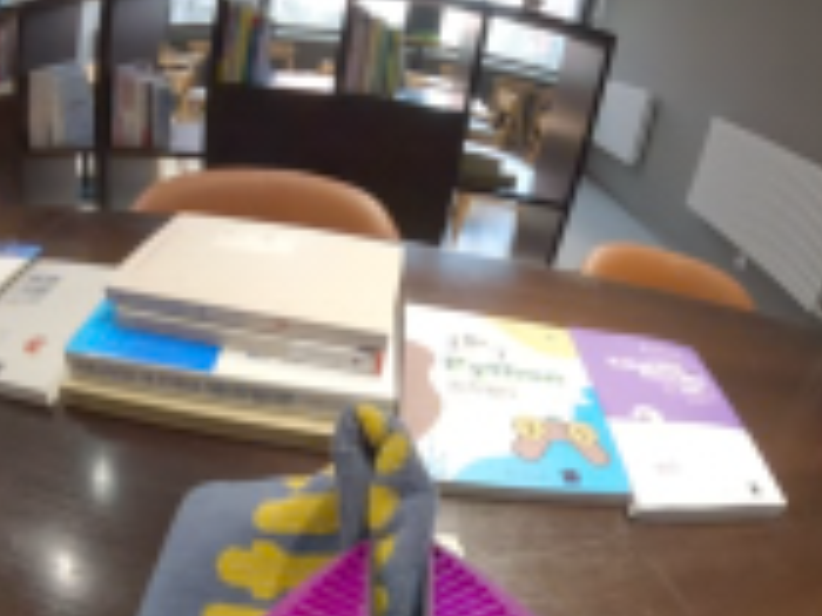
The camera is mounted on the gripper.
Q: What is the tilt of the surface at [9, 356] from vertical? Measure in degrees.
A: 89°.
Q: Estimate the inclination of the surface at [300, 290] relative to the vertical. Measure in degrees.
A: 88°.
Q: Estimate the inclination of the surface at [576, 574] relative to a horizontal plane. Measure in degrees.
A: 0°.
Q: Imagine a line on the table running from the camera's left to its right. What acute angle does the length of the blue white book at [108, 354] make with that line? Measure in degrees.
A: 1°.
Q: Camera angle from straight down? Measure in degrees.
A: 61°.
